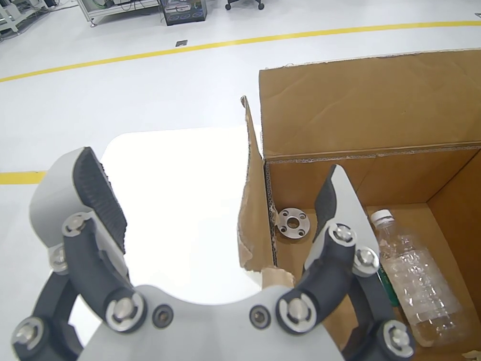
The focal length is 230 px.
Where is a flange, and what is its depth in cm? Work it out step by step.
Location: (293, 224)
Edges: (293, 207), (293, 240)
Size in the image = 240 − 207 = 33 px
Physical size ≈ 5.6 cm
Depth = focal length × physical size / size in the image = 230 × 5.6 / 33 = 39.0 cm
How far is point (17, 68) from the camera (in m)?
2.559
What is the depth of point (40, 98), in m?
2.046
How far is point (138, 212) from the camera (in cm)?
48.4
